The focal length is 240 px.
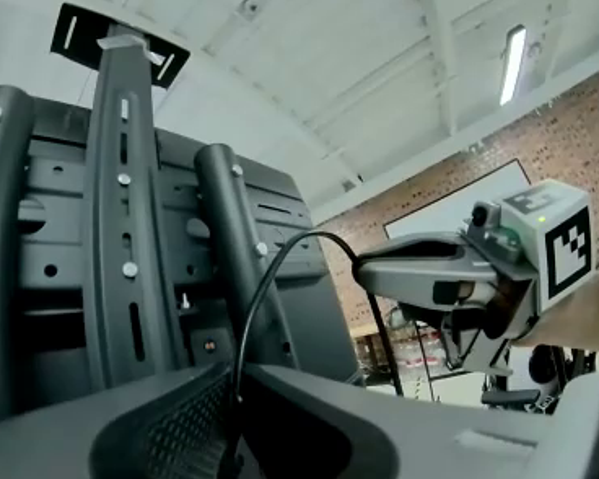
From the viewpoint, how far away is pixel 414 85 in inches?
89.34

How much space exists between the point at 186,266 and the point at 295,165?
9.324ft

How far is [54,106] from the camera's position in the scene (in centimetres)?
22.7

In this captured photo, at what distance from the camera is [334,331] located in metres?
0.55

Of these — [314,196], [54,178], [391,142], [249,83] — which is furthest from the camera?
[314,196]

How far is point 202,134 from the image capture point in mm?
1908

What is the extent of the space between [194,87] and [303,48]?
83.4 centimetres

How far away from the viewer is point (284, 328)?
0.688ft

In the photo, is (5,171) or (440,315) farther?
(440,315)

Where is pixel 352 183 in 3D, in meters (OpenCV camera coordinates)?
(0.807, -0.834, 3.748)

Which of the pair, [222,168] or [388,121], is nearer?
[222,168]

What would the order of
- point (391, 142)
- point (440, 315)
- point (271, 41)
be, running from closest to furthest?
point (440, 315), point (271, 41), point (391, 142)

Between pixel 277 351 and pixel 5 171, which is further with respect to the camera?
pixel 277 351

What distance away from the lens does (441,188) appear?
3.15 meters

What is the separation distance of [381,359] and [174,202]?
11.972 feet

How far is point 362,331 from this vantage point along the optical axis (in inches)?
125.95

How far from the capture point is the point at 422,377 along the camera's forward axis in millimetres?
2738

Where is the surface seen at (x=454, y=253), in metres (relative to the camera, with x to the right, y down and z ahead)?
(0.137, 0.011, 0.211)

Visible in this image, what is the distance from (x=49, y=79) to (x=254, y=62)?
137.7 centimetres

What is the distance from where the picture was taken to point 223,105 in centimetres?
172.6

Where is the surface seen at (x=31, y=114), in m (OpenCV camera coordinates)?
(-0.194, -0.101, 0.103)

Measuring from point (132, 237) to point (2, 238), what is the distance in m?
0.10

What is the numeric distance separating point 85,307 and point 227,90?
1.79 meters
